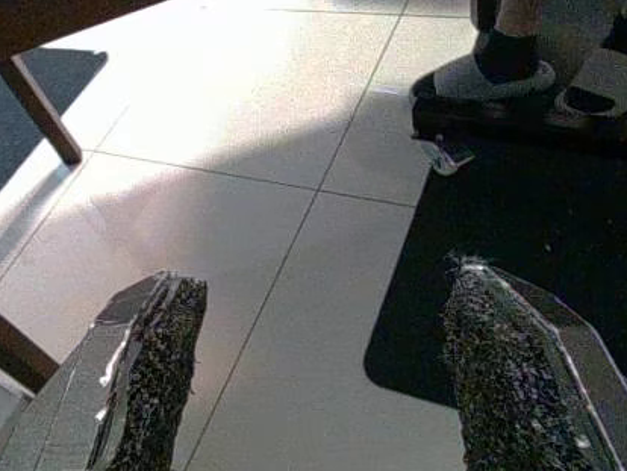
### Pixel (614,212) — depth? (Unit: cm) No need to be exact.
Depth: 97cm.

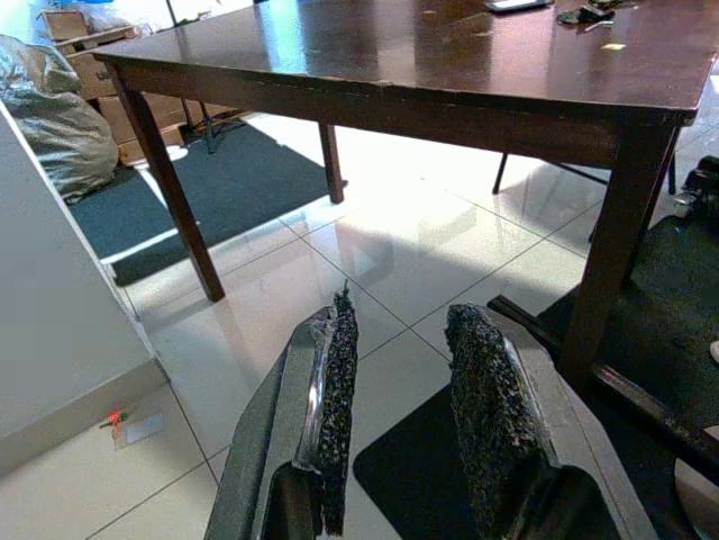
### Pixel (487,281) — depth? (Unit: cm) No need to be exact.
Depth: 117cm.

